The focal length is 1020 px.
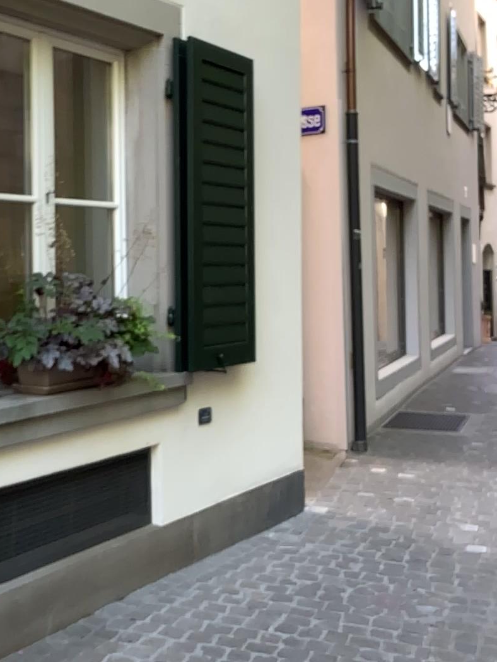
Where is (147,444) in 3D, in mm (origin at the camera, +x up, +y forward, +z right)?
(-495, 4513, -446)

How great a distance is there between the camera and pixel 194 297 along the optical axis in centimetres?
459

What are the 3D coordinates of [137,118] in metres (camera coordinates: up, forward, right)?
(0.96, 4.51, -0.50)

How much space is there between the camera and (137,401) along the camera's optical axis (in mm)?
4244

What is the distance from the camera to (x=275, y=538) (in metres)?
5.09

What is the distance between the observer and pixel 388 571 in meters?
4.70

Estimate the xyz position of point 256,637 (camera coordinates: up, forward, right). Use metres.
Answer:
(-1.14, 3.91, 0.02)

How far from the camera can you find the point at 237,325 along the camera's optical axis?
4.89 metres

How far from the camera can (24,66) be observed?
13.0ft

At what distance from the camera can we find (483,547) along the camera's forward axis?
5.11 m

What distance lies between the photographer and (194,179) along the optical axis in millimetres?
4565

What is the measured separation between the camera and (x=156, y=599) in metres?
4.21
